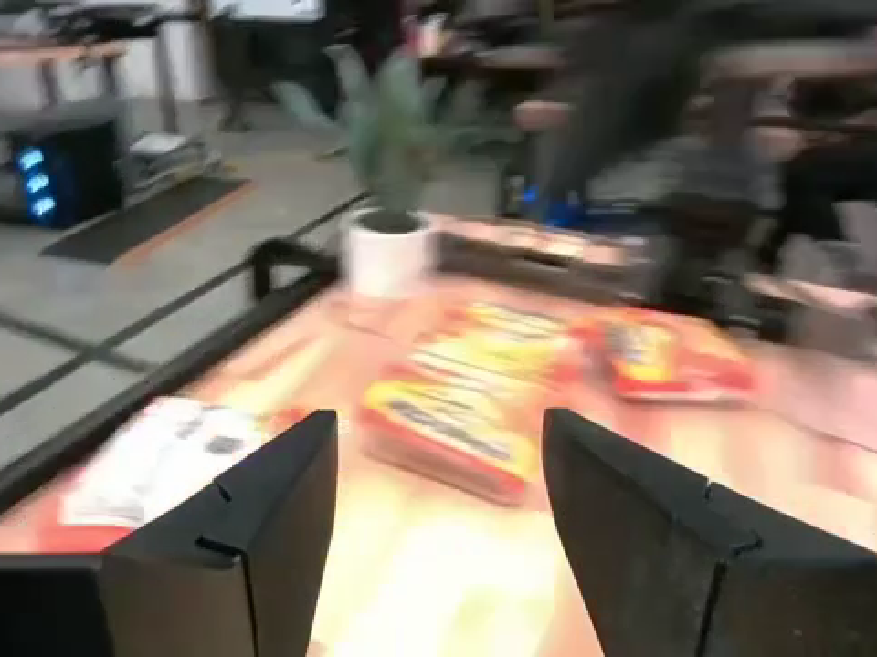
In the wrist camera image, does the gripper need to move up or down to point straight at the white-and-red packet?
Down.

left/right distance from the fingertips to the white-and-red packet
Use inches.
Left 6.0 inches.

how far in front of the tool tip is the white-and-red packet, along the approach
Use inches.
8.9 inches.

